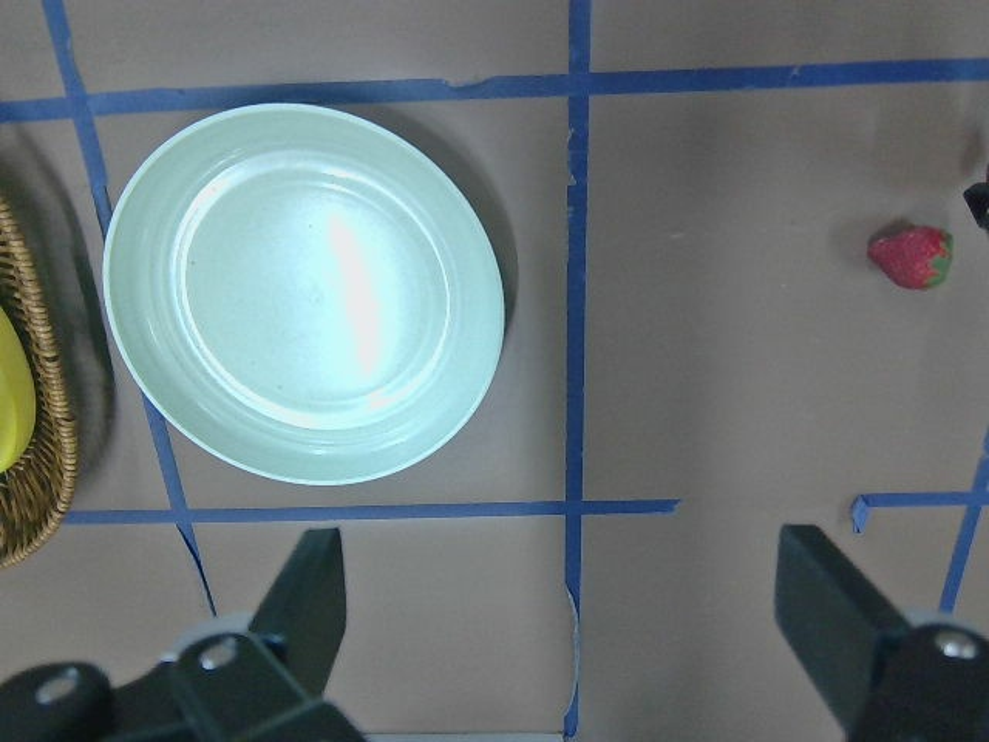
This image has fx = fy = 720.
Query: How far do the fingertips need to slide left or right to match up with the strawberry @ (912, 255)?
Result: 0.175 metres right
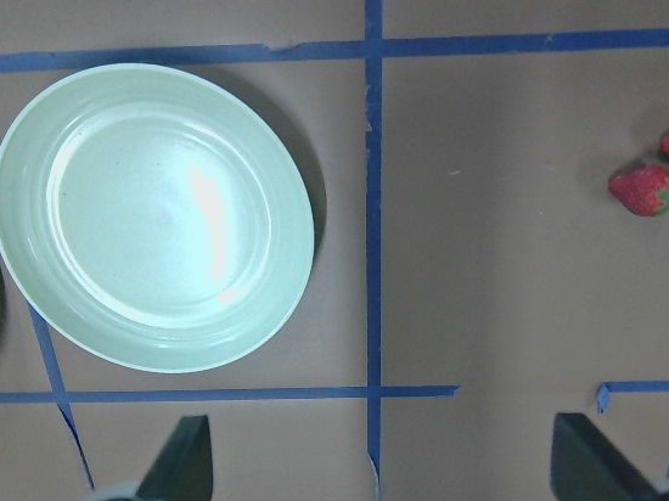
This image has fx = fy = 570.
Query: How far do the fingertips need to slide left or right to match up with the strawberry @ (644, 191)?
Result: 0.162 metres right
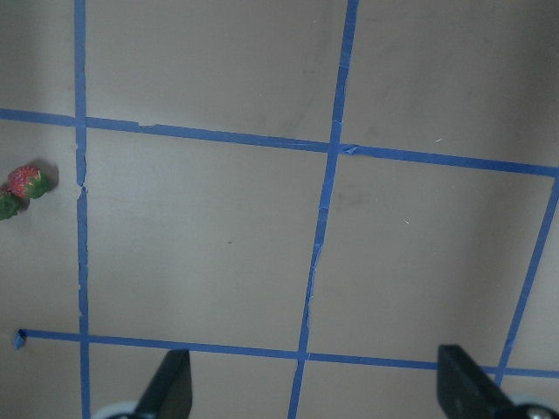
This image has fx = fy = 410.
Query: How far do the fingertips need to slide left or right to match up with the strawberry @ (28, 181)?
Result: 0.247 metres left
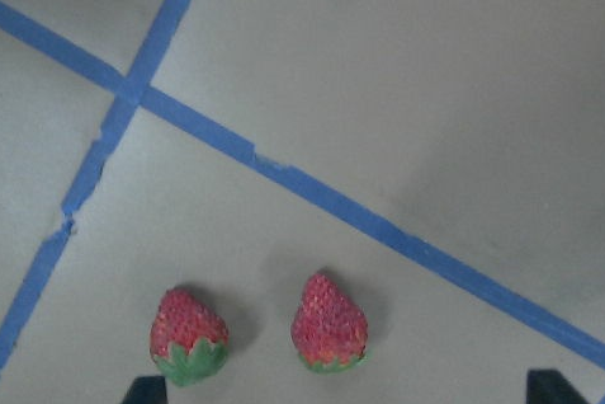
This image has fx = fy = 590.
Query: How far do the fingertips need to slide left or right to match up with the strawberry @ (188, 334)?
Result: 0.056 metres left
